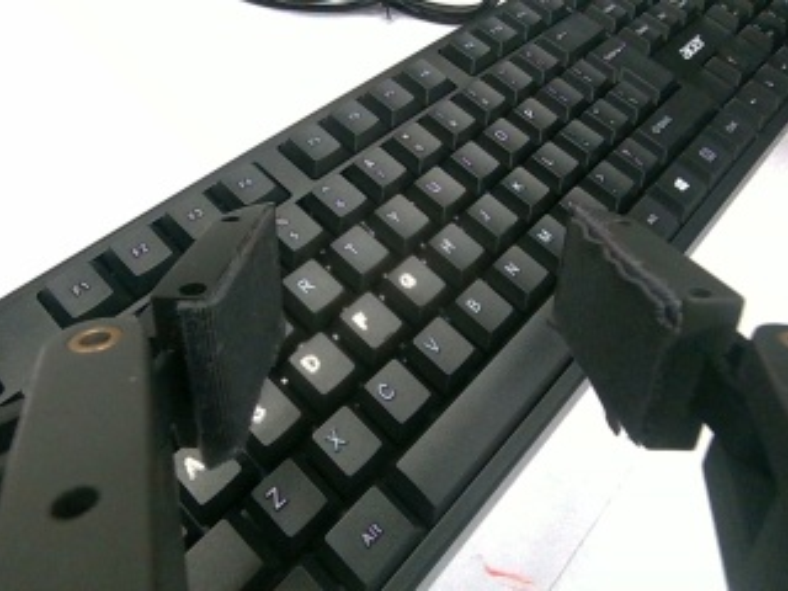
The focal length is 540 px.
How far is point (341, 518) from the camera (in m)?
0.127
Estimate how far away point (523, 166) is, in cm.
19.1
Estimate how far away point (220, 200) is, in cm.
16.7
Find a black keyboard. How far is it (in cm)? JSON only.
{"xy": [611, 104], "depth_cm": 21.4}
